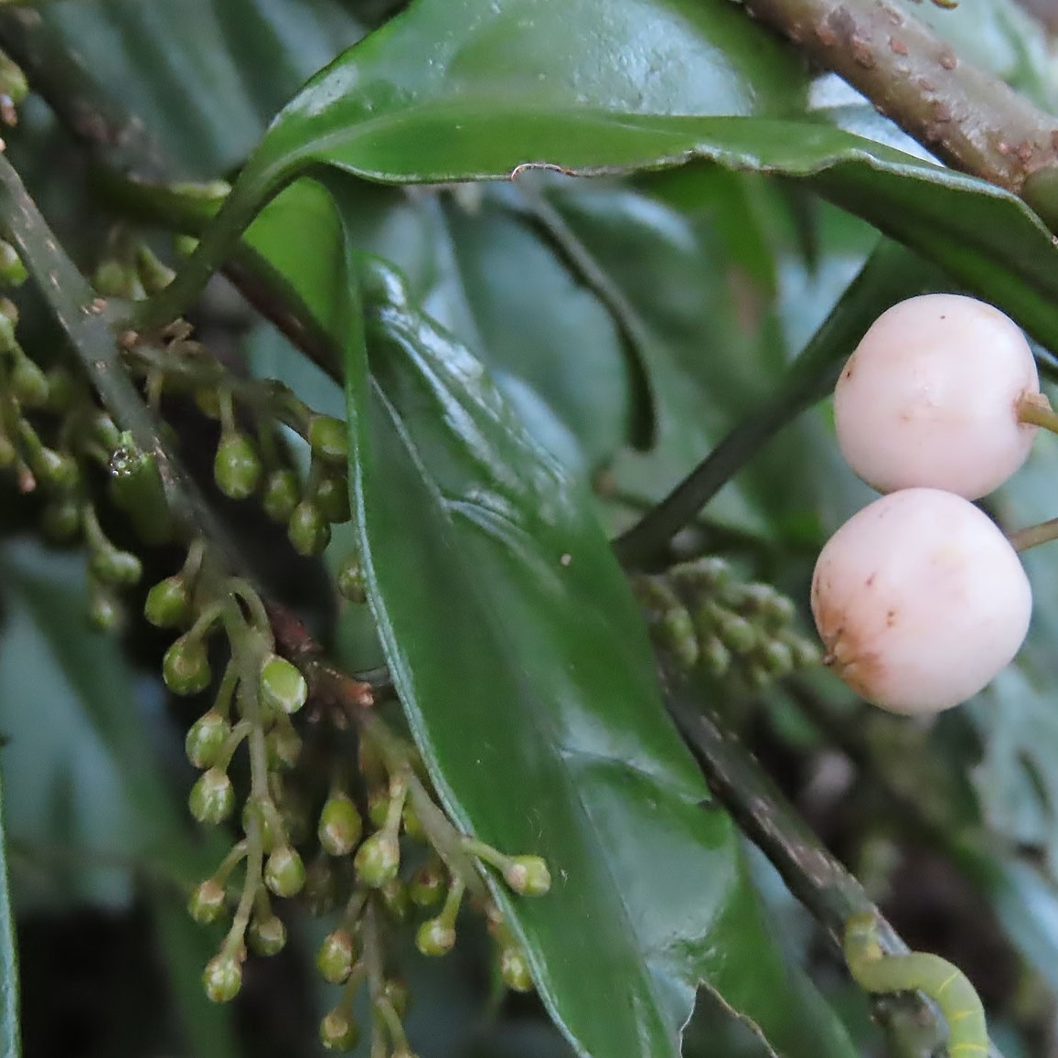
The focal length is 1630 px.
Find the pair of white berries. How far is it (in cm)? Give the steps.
Pixel: (926, 523)
Endpoints: (912, 714), (949, 294)
Size in the image = √((949 - 912)² + (714 - 294)²) = 422 px
Real size ≈ 2.0 cm
Distance from the camera = focal length × real size / size in the image = 1630 × 2.0 / 422 = 7.7 cm
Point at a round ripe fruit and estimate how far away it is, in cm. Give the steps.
Pixel: (919, 602)
Endpoints: (917, 714), (923, 489)
Size in the image = √((923 - 917)² + (714 - 489)²) = 225 px
Real size ≈ 1.1 cm
Distance from the camera = focal length × real size / size in the image = 1630 × 1.1 / 225 = 8.0 cm
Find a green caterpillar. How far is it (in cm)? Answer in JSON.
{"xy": [921, 982], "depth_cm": 8.3}
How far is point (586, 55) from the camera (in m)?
0.081
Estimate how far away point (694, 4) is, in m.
0.085
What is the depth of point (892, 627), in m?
0.076
